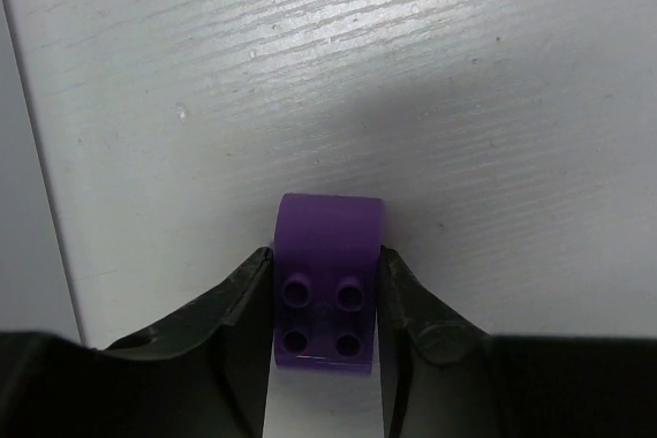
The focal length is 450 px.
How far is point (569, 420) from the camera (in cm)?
3.0
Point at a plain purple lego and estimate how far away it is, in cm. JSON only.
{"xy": [327, 235], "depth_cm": 13.3}
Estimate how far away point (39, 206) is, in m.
0.15
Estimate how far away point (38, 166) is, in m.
0.15
